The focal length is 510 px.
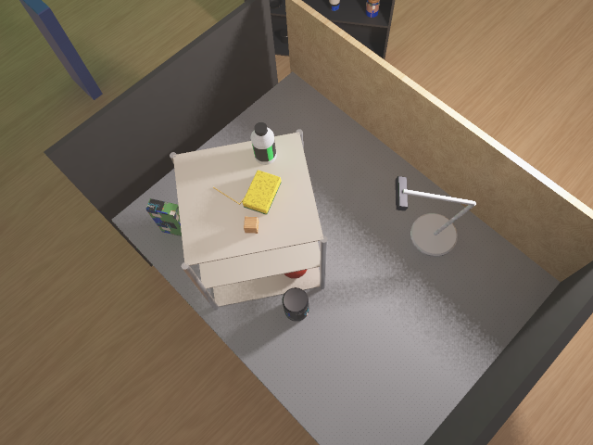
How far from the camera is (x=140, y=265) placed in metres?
2.359

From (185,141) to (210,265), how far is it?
678 mm

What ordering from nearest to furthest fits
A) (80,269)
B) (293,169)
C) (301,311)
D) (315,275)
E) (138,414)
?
(293,169) < (301,311) < (315,275) < (138,414) < (80,269)

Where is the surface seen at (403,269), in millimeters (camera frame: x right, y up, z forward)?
(328, -143, 1569)

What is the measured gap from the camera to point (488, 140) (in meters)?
1.344

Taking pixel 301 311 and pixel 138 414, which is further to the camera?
pixel 138 414

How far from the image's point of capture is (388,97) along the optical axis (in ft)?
5.049

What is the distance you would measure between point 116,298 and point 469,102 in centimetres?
198.3

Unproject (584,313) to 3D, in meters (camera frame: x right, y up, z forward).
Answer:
(0.580, -0.184, 1.033)

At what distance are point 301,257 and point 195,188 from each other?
1.119ft

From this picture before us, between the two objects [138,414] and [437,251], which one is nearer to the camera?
[437,251]

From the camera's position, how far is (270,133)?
120.2 cm

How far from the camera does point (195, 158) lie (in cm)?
129.8

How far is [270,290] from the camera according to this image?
1.554m

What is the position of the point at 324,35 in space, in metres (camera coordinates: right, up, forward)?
(0.086, 0.570, 1.565)

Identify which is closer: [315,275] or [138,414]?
[315,275]

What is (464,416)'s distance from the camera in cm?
119.7

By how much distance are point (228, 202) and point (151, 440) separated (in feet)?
4.270

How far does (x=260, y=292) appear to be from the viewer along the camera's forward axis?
5.093 feet

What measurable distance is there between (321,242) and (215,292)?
50.1 cm

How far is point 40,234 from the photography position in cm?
244.2

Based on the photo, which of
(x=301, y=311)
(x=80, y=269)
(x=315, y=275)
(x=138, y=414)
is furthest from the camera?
(x=80, y=269)

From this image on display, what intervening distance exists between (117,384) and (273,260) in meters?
1.182
